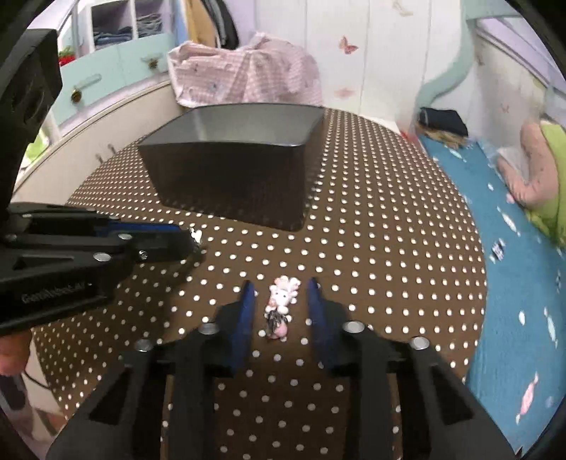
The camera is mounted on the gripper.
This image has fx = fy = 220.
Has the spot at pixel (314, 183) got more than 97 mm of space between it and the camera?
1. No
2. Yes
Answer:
2
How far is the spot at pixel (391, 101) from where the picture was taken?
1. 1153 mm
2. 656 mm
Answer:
1
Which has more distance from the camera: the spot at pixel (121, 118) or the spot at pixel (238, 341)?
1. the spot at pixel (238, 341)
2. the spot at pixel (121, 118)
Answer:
2
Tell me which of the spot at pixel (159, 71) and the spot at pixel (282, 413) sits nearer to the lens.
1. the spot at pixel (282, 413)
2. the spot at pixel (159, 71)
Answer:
1
